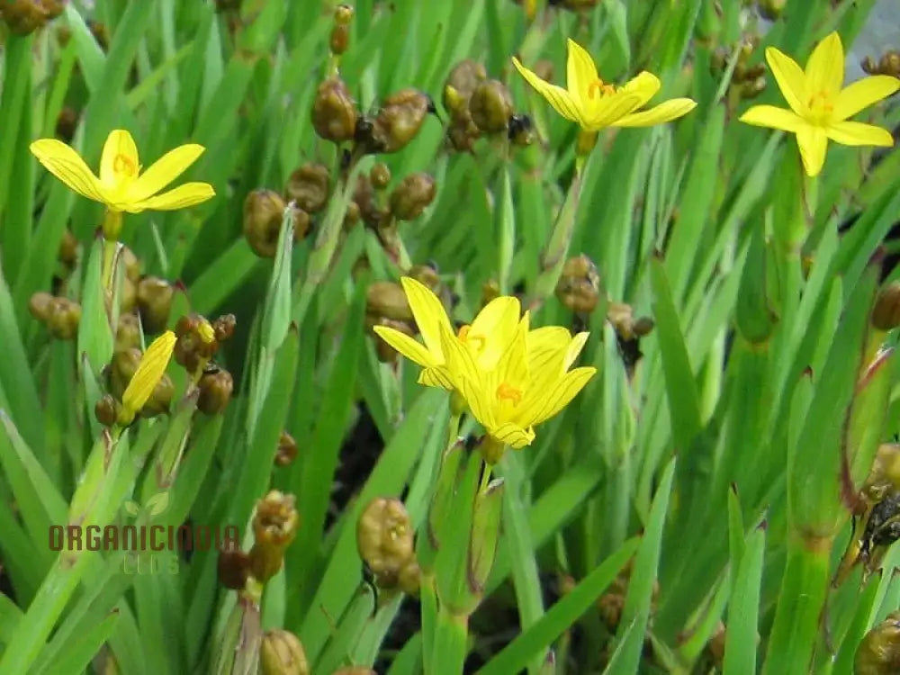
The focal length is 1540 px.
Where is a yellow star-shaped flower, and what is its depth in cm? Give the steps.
Location: (126, 174)
Endpoints: (32, 152), (214, 192)
Size in pixels = sqrt((214 - 32)^2 + (192 - 152)^2) = 186 px
True size ≈ 2.9 cm
Depth = focal length * true size / size in pixels = 1540 * 2.9 / 186 = 24.0 cm
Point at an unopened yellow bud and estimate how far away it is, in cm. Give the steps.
Location: (147, 376)
Endpoints: (121, 424), (171, 331)
Size in pixels = sqrt((171 - 121)^2 + (424 - 331)^2) = 106 px
True size ≈ 1.4 cm
Depth = focal length * true size / size in pixels = 1540 * 1.4 / 106 = 20.3 cm
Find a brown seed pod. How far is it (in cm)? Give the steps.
Location: (334, 112)
Endpoints: (330, 77), (337, 142)
Size in pixels = sqrt((337 - 330)^2 + (142 - 77)^2) = 65 px
True size ≈ 1.1 cm
Depth = focal length * true size / size in pixels = 1540 * 1.1 / 65 = 26.1 cm
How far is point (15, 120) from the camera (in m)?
0.303
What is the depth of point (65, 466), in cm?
27.0
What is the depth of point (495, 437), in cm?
19.5
